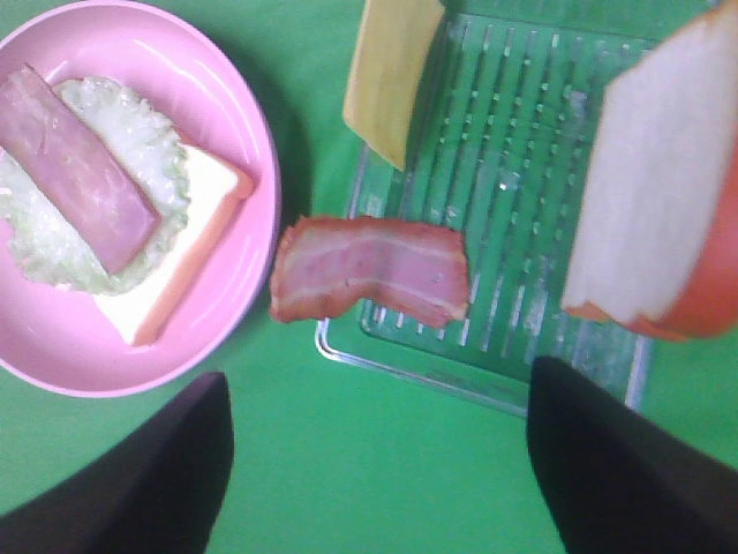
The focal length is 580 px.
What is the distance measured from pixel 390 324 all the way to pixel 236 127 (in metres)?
0.136

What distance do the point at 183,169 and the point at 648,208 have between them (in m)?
0.222

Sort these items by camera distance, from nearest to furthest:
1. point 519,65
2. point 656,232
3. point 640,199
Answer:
point 656,232, point 640,199, point 519,65

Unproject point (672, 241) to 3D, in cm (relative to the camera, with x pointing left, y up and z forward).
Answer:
(-8.7, 0.4, 16.7)

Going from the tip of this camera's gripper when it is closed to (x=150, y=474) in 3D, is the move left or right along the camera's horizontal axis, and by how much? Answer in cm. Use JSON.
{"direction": "left", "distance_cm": 3.0}

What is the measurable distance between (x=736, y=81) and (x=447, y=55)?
0.172 meters

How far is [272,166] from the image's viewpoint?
287 mm

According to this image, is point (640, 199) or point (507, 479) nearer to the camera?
point (640, 199)

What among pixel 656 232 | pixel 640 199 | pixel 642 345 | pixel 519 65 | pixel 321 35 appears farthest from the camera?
pixel 321 35

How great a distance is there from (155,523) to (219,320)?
0.227m

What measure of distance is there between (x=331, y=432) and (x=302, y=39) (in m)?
0.214

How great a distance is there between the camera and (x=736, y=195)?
146 millimetres

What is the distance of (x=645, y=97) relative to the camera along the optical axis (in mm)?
216

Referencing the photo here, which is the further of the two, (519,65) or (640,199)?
(519,65)

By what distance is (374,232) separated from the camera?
0.887 ft

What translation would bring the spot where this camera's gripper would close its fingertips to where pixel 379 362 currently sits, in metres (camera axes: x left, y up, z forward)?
(-0.006, -0.024, 0.181)

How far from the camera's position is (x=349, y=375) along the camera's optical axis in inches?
11.97

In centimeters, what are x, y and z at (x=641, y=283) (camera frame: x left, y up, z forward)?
(-8.6, -0.9, 18.4)

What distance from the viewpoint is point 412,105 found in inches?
11.84

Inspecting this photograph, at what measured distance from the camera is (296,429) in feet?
1.012

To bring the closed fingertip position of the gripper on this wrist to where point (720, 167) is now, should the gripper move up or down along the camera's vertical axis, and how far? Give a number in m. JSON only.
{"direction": "up", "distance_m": 0.054}

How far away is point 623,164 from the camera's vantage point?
227mm

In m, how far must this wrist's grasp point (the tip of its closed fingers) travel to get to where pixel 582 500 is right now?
0.044

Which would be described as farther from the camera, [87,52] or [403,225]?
[87,52]

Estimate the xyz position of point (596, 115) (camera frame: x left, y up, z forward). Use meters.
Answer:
(-0.112, 0.069, 0.286)

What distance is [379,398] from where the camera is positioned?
0.300m

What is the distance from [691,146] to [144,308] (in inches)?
10.24
